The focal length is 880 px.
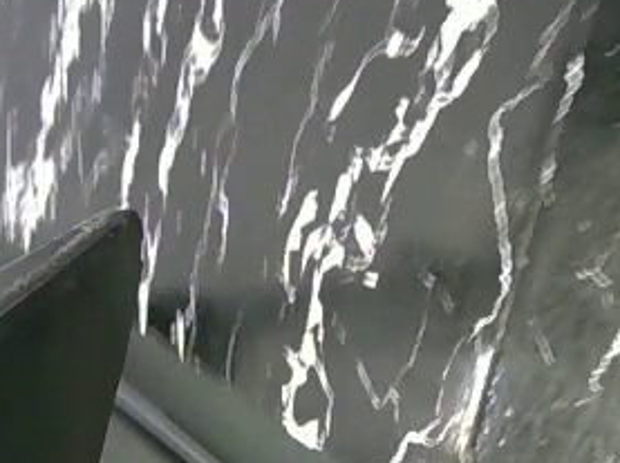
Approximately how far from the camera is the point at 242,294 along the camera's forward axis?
1.206ft

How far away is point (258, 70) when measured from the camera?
37.8 centimetres

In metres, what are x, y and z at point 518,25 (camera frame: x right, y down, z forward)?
(0.068, -0.067, 0.275)

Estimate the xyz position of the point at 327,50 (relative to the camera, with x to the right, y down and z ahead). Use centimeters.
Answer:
(0.7, -7.2, 34.5)

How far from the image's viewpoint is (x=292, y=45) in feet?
1.189

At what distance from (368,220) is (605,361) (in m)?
0.105

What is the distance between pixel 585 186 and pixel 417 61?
0.085 metres

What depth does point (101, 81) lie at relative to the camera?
0.484 meters

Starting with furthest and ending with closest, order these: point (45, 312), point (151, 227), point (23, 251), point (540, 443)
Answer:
point (23, 251) > point (151, 227) > point (540, 443) > point (45, 312)

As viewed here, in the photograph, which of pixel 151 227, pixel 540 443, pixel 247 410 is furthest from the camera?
pixel 151 227

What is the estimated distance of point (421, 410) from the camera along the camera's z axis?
0.290 m

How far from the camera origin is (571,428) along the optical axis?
248 mm

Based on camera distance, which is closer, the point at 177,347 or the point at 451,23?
the point at 451,23

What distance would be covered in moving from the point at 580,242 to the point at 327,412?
0.386ft

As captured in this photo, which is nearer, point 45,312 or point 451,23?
point 45,312

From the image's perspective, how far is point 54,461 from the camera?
0.399ft

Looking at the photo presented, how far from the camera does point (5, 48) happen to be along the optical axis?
0.590 meters

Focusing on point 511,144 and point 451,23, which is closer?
point 511,144

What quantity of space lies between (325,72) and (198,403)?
148 mm

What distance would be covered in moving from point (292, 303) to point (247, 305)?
27 millimetres

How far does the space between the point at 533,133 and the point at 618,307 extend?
0.198 ft

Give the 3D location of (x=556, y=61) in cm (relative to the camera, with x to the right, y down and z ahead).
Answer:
(7.6, -5.2, 26.2)

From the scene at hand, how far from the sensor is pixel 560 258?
0.255 meters
